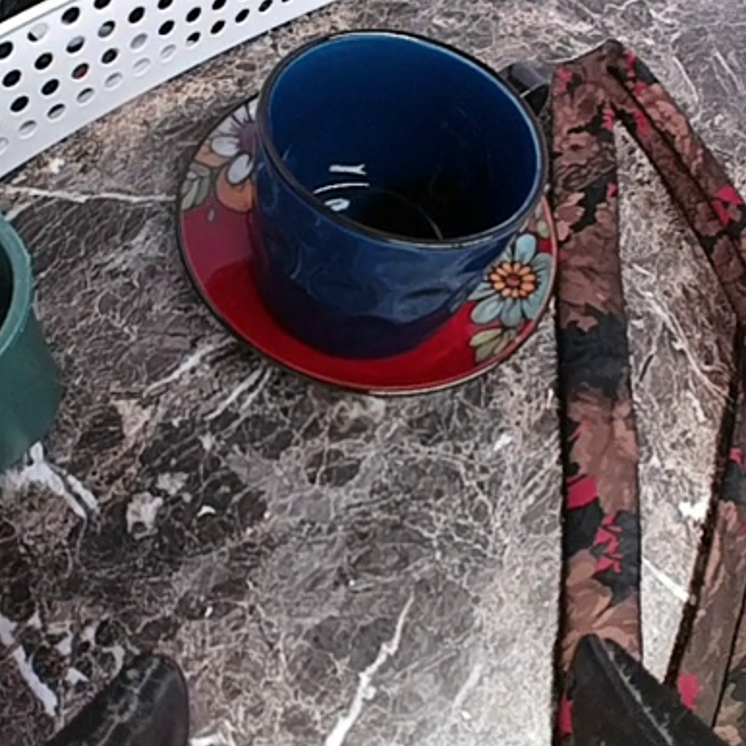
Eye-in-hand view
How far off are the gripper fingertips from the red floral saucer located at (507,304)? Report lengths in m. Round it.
Roughly 0.19 m.
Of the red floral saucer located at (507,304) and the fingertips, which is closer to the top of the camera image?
The red floral saucer located at (507,304).
